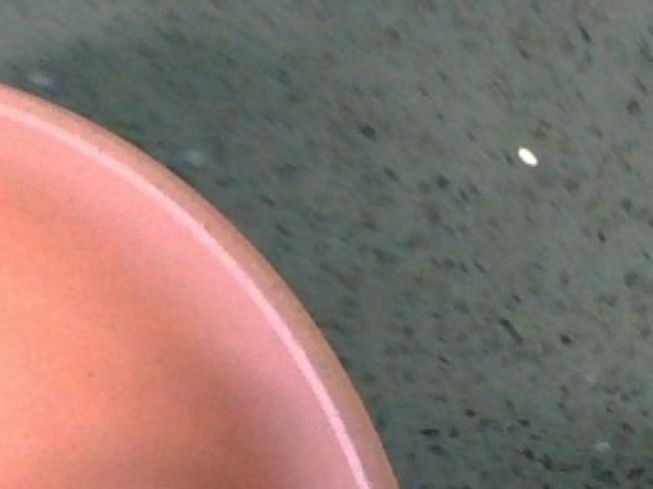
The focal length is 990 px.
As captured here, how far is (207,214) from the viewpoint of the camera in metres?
0.087

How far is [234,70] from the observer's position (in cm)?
20.2

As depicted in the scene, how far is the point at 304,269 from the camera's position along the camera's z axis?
18.6cm

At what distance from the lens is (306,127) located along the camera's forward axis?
7.68 inches

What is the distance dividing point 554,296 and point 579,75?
1.71 inches

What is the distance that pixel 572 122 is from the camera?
18.6 centimetres

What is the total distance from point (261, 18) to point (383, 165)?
1.67 inches

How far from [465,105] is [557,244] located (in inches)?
1.28

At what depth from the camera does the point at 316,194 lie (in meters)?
0.190

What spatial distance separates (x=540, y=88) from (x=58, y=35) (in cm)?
10.1

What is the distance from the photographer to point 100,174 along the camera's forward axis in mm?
89

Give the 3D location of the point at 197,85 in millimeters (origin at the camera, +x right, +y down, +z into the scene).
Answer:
(-26, -32, 203)

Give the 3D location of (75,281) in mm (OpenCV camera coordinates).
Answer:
(-31, 5, 119)

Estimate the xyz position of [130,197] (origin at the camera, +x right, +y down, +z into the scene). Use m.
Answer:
(-0.018, -0.004, 0.090)

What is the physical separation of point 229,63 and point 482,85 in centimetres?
5.1

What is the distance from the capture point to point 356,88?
0.196 meters

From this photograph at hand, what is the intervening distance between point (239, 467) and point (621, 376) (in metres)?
0.078

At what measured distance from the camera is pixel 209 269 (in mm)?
91
